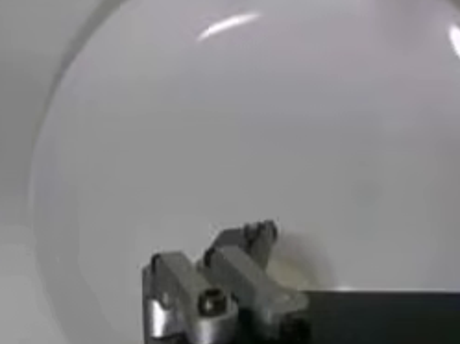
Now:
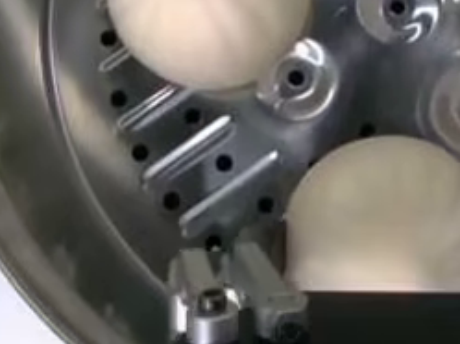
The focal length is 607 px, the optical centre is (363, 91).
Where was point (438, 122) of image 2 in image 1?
out of view
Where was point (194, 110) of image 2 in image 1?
out of view
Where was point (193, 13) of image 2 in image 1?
out of view
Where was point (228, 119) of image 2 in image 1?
out of view
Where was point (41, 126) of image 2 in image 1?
out of view
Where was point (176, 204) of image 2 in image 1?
out of view
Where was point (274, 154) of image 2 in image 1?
out of view
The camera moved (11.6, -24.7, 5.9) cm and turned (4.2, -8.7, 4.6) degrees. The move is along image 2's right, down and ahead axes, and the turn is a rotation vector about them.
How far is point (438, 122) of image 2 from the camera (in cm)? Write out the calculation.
In image 1: out of view, so can't triangulate
Depth ≈ 25.0 cm
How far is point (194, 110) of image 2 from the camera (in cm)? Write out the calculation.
In image 1: out of view, so can't triangulate
Depth ≈ 24.8 cm
